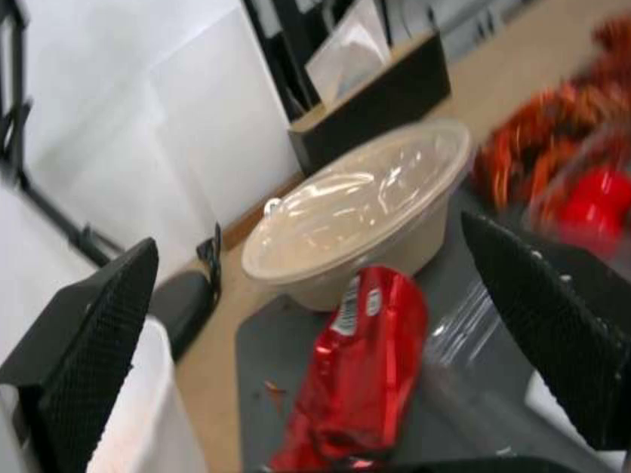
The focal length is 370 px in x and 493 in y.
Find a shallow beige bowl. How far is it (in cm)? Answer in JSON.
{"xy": [359, 209], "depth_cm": 36.3}
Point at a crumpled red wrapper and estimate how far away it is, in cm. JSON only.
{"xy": [359, 374], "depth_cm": 22.2}
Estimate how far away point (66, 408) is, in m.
0.072
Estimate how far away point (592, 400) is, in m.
0.072
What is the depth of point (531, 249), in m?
0.088
